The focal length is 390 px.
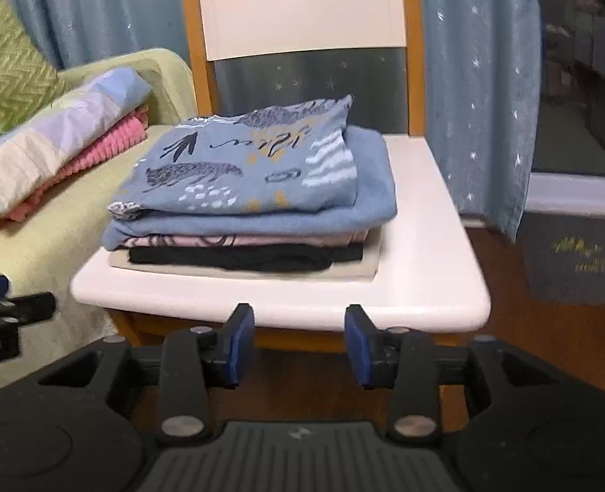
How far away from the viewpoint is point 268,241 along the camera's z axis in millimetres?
337

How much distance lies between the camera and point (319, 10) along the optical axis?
54.1cm

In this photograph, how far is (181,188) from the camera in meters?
0.35

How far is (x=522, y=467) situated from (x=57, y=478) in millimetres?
65

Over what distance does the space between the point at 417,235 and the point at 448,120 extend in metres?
0.63

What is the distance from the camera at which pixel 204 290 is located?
0.35 meters

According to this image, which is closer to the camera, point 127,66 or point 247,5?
point 247,5

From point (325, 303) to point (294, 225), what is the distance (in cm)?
6.8

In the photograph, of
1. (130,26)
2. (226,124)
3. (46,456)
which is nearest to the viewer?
(46,456)

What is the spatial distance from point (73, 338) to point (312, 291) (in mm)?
419

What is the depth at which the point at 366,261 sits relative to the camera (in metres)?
0.34

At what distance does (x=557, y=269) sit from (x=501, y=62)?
535 millimetres

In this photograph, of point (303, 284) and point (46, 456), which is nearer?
point (46, 456)

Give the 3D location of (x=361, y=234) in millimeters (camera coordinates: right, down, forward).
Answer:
(49, -9, 334)

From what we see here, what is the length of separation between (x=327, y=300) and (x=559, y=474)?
0.29 meters

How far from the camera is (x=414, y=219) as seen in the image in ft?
1.34

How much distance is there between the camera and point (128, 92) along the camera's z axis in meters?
0.76

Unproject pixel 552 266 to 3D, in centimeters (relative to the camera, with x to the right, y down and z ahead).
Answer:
(64.9, 6.2, 90.0)

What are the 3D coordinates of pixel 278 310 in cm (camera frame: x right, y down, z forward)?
(-2.0, 5.3, 32.8)

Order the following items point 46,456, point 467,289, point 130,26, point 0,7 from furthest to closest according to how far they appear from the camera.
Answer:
point 130,26
point 0,7
point 467,289
point 46,456

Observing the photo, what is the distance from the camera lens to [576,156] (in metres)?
1.03

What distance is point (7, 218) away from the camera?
1.769 feet

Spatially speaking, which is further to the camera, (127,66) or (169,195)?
(127,66)
